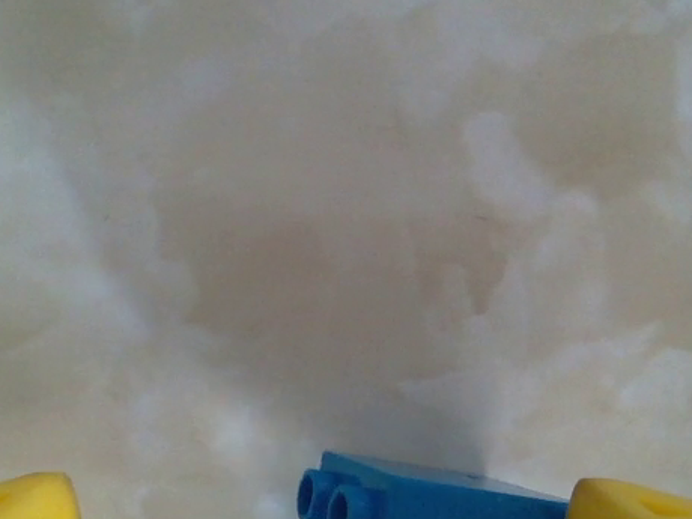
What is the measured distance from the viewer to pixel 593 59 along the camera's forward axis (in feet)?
0.42

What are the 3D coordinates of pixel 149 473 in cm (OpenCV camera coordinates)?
(-3.8, 4.2, 11.2)

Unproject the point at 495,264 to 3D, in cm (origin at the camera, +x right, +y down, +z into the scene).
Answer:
(3.1, 0.1, 12.5)

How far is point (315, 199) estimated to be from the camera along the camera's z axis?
11.8 centimetres

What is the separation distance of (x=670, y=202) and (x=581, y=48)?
0.127 ft

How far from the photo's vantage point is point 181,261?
11.3cm

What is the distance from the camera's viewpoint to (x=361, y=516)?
9.0cm

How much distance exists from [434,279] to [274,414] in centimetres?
4.2

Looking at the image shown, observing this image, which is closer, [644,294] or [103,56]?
[103,56]

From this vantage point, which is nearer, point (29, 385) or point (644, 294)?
point (29, 385)

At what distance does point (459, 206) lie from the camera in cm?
12.4

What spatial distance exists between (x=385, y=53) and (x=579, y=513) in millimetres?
90

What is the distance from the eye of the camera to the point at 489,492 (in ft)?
0.31

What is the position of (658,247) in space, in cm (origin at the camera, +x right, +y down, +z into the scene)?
(6.8, -0.3, 13.3)

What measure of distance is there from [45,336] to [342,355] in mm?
57

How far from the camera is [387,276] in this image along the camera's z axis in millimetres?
121

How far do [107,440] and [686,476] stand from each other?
4.99 inches

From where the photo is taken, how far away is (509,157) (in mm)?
126

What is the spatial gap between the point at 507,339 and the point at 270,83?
0.07 meters

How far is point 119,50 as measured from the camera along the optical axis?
0.11 metres

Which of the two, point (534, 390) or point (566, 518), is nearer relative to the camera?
point (566, 518)
